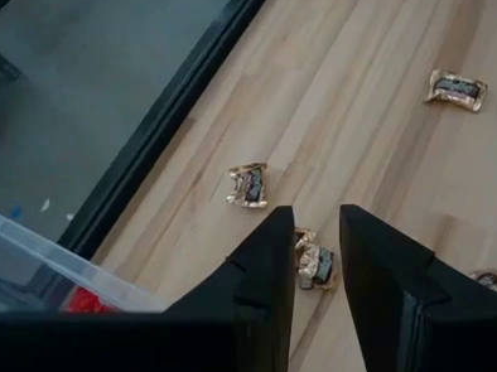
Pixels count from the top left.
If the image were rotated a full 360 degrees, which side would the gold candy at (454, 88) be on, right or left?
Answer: right
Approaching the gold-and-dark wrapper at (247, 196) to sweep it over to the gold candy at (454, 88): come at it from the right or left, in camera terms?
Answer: left
